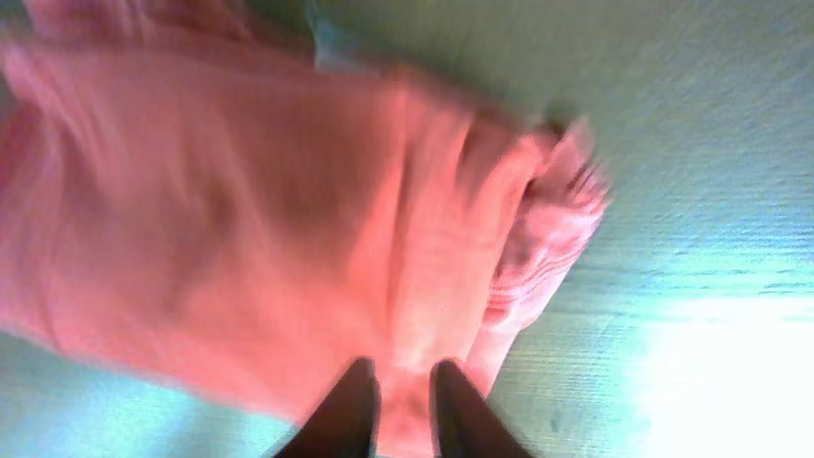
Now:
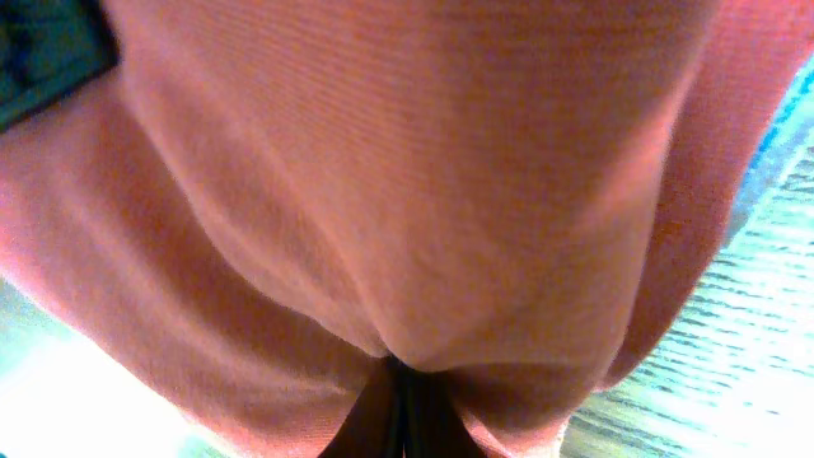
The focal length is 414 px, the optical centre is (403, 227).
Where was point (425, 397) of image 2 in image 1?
on the gripper
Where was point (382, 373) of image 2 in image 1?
on the gripper
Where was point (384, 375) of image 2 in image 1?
on the gripper
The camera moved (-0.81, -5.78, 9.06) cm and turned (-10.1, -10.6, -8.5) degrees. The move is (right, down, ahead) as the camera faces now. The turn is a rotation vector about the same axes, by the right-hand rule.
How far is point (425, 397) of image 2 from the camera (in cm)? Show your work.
Same point in image 1: it moves with the camera, so can't triangulate
Depth by eye ~ 7.1 cm
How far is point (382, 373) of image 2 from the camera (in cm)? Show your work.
Same point in image 1: it moves with the camera, so can't triangulate
Depth by eye ~ 8.3 cm
